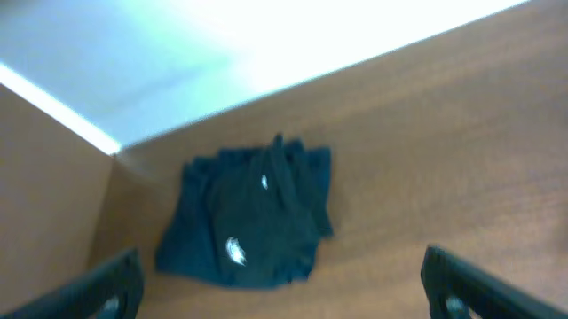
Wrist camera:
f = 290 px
What distance separates the point at x=329, y=88 from the camera? Report lengths in meters. Number only.
=> 0.637
How far away does the point at x=322, y=175 sit from the point where this was shot? Report lengths in meters. Number only.
=> 0.503
Estimate the distance between the camera and the point at x=301, y=150. Report lengths in meters. Number only.
=> 0.553
Need depth of the point at x=358, y=186 from the camera. Report lengths in meters. Number only.
=> 0.493
